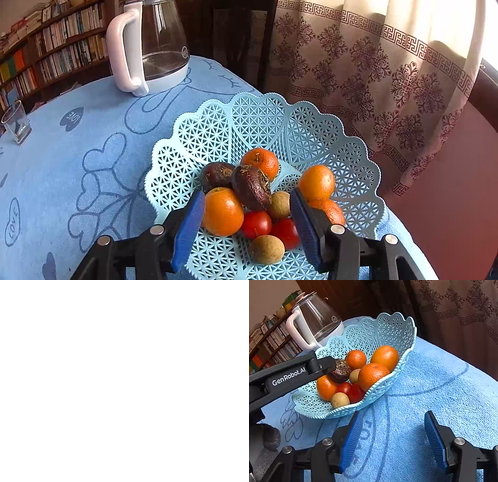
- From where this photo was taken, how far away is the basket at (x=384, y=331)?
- The range from the camera to the basket at (x=384, y=331) is 25.2 cm.
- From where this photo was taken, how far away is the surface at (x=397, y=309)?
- The range from the camera to the surface at (x=397, y=309) is 104.3 cm.
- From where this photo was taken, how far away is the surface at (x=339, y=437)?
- The range from the camera to the surface at (x=339, y=437) is 8.7 cm.
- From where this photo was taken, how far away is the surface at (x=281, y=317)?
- The range from the camera to the surface at (x=281, y=317) is 134.1 cm.
